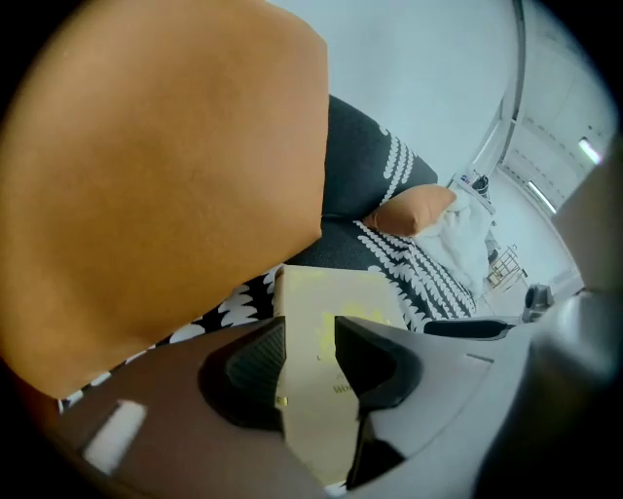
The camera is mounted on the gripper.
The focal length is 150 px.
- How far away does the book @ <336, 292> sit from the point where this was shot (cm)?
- roughly 16 centimetres
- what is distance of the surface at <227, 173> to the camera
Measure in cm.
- roughly 9 centimetres
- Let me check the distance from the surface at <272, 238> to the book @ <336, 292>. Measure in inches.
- roughly 4 inches
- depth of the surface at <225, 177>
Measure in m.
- roughly 0.09 metres
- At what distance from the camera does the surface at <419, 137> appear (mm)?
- roughly 458 millimetres
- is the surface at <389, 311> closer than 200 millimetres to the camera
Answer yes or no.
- yes
